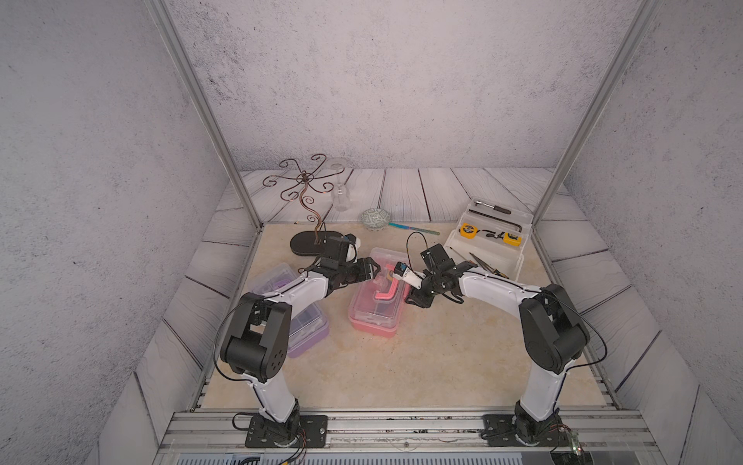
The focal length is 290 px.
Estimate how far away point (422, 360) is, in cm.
87.1
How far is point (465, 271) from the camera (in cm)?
68.8
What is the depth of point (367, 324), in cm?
87.3
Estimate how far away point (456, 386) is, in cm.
82.2
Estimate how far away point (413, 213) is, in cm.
124.3
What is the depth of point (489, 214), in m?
1.11
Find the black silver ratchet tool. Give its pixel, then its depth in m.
(476, 202), 1.140 m
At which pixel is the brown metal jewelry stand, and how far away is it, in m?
(315, 241), 1.144 m
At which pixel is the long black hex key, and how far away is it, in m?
(520, 227), 1.060 m
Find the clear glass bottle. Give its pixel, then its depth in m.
(341, 196), 1.064 m
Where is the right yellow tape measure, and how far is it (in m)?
(517, 242), 1.035 m
